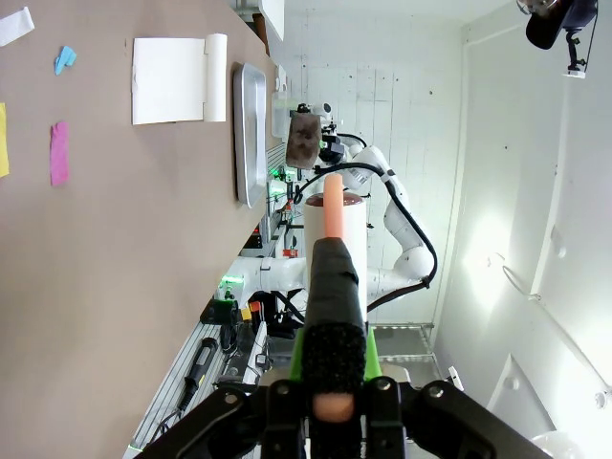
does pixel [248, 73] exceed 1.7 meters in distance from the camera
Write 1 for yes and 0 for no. 0
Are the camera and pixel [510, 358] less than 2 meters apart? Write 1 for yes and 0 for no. 0
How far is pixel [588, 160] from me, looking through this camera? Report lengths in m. 1.58 meters.
